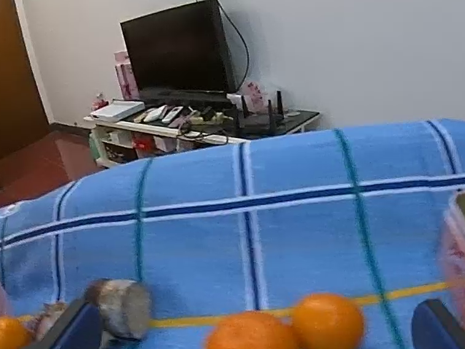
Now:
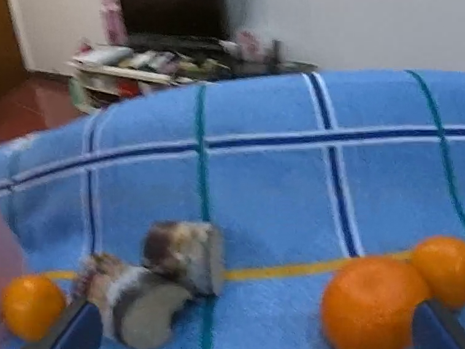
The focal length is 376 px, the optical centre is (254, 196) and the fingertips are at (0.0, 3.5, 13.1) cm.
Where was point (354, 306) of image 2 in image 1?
out of view
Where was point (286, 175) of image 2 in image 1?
[206, 238]
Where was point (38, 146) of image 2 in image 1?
[21, 213]
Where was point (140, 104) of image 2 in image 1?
[97, 178]
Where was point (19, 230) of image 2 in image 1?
[6, 282]
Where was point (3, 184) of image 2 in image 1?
out of view
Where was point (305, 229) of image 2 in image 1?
[219, 285]
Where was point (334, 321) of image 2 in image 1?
out of view
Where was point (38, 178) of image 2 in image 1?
[21, 239]
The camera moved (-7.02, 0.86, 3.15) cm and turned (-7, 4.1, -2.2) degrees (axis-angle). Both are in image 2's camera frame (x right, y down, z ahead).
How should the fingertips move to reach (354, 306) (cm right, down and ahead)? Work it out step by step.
Match in image 1: out of view, so can't triangulate
Estimated depth: about 13.8 cm
Right of the camera: about 3.9 cm
Down from the camera: about 4.3 cm
Offset = (right, down, depth) - fingertips = (3.9, 4.3, 13.8) - (0.0, 3.5, 13.1) = (3.9, 0.8, 0.7) cm
Between the fingers? maybe
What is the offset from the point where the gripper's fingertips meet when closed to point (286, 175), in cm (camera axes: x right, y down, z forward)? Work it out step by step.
Match in image 1: (206, 238)
Lens distortion: small
With the camera's turn undone = (206, 238) rotated by (7, -4.1, 2.2) degrees = (178, 190)
Disparity in x = 178 - 286 = -108 px
Pixels from centre = 178 - 254 = -76 px
Depth = (focal length * move right - pixels from centre * move ahead) / disparity = (376 * (-7.02) - (-76) * 3.15) / (-108) = (-2639.52 - (-239.4)) / (-108) = -2400.12 / (-108) = 22.2 cm
Right of the camera = (x - centre x) * depth / focal length = (286 - 254) * 22.2 / 376 = 1.9 cm
Down from the camera = (y - centre y) * depth / focal length = (175 - 196) * 22.2 / 376 = -1.2 cm
Offset = (right, down, depth) - fingertips = (1.9, -1.2, 22.2) - (0.0, 3.5, 13.1) = (1.9, -4.7, 9.1) cm
Between the fingers? no
